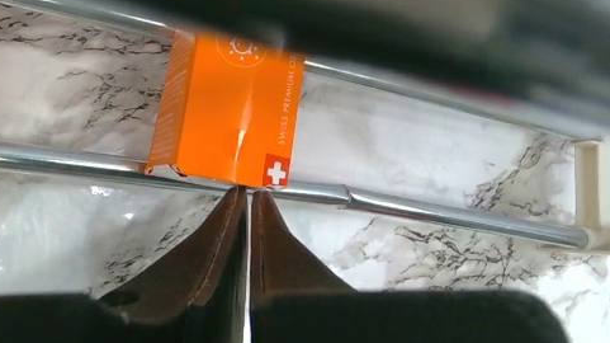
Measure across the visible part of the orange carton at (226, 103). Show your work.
Physical size ≈ 4.1 cm
Opposite edges: (216, 178), (236, 40)
Size in the image = sqrt((236 - 216)^2 + (178 - 40)^2) = 139 px
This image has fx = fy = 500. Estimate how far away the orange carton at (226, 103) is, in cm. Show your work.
Distance = focal length * physical size / size in the image = 500 * 4.1 / 139 = 14.7 cm
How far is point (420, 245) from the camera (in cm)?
24.5
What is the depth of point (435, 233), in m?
0.250
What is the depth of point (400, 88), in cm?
25.2
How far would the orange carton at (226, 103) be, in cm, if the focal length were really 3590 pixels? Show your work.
Distance = focal length * physical size / size in the image = 3590 * 4.1 / 139 = 105.9 cm
